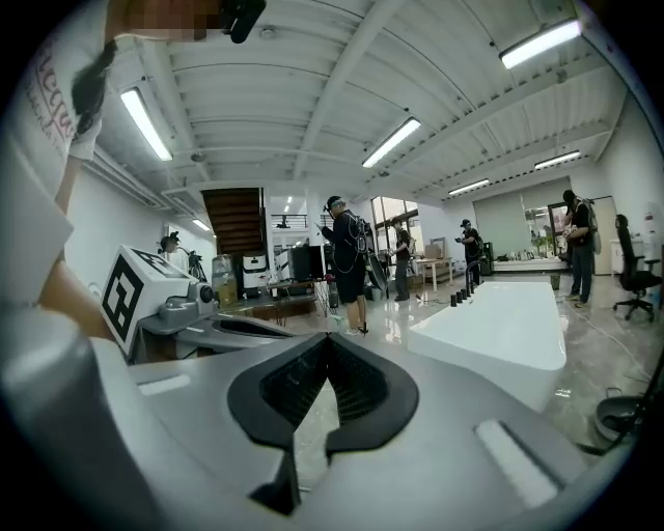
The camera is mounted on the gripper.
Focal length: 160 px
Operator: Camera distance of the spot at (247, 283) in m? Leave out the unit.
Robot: 3.18
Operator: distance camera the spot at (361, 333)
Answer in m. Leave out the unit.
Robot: 1.73
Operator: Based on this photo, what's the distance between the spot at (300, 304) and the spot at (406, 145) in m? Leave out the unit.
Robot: 3.42
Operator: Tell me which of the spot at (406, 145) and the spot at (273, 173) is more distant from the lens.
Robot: spot at (273, 173)
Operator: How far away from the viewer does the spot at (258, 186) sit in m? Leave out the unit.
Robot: 2.68
